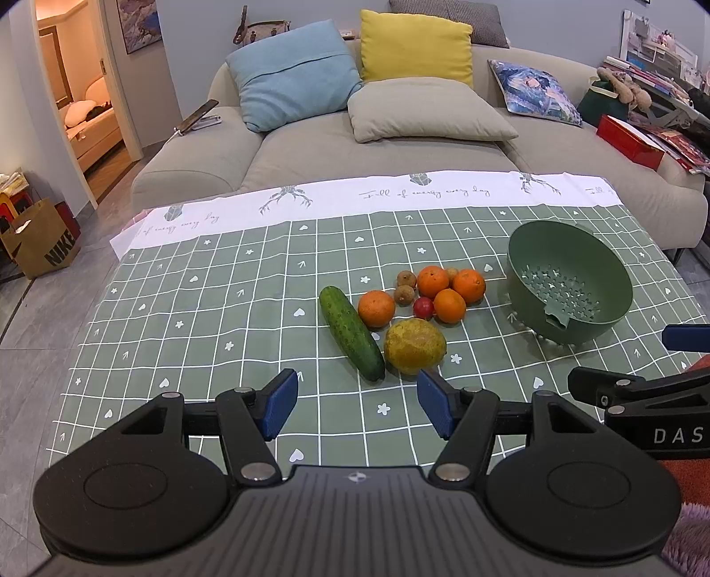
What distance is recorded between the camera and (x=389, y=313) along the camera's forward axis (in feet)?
1.311

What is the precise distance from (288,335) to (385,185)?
0.400 metres

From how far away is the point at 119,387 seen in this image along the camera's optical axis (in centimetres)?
36.4

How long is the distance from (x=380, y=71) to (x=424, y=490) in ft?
4.113

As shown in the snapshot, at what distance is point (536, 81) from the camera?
917 mm

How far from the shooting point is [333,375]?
374 mm

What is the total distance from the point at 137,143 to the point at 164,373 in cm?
281.0

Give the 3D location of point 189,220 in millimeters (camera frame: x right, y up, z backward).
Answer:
(-359, 164, -632)

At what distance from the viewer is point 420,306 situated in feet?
1.345

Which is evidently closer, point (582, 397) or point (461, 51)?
point (582, 397)

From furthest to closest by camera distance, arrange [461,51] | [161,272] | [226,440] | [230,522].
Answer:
[461,51], [161,272], [226,440], [230,522]

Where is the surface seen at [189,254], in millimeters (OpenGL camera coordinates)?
(-308, 77, -549)

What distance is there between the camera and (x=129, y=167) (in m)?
2.183

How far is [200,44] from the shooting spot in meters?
1.026

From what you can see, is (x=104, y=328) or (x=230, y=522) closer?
(x=230, y=522)

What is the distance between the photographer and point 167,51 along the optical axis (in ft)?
3.362

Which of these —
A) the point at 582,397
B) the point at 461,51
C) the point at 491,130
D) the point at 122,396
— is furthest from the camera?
the point at 461,51

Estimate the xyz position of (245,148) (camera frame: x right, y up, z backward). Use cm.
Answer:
(-32.8, 43.7, -86.5)

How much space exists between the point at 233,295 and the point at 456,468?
0.458 m

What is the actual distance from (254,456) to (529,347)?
15.47 inches

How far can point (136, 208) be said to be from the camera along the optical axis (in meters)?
0.726

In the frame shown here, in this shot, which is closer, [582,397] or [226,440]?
[226,440]

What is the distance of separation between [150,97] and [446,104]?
2.443m
